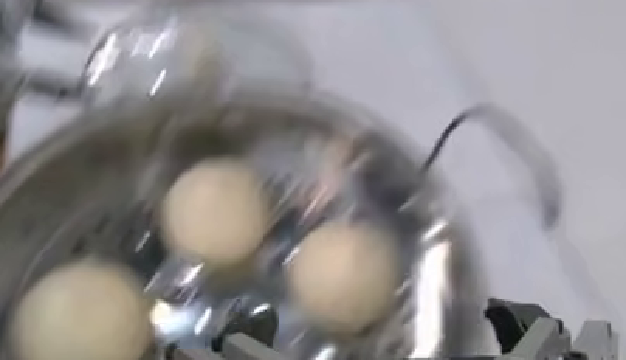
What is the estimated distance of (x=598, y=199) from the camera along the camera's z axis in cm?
50.9

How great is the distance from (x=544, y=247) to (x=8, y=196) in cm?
53.4

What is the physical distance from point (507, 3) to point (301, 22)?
0.988 ft

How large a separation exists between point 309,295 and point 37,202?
188 millimetres

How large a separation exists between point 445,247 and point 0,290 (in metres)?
0.282

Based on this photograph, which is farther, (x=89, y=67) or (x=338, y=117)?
(x=89, y=67)

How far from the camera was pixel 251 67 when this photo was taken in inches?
27.29

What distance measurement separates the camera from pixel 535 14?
565 millimetres

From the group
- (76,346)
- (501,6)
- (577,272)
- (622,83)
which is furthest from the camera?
(501,6)

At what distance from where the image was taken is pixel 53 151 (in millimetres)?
343

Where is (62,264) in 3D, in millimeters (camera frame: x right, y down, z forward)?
(-171, 58, 363)

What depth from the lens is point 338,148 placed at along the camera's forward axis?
0.388 m

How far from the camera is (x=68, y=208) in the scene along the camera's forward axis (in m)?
0.383

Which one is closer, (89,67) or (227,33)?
(89,67)

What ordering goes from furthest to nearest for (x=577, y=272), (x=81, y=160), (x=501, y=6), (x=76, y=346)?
(x=501, y=6) → (x=577, y=272) → (x=81, y=160) → (x=76, y=346)

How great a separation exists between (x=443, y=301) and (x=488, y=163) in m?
0.367

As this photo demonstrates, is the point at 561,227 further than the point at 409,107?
No

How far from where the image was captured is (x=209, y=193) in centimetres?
37.1

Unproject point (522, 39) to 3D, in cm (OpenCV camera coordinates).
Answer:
(25.0, -16.6, 59.1)

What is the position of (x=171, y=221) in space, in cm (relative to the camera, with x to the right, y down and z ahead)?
(-10.0, 3.0, 37.3)

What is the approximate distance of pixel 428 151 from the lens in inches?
25.57

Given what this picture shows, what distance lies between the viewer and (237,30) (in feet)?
2.410

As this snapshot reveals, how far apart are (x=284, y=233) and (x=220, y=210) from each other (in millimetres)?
54
